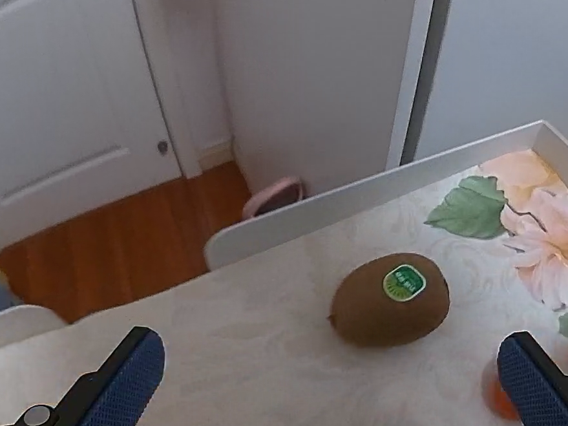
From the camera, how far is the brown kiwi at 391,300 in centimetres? 19.0
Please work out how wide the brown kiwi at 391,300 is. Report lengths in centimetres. 6.3
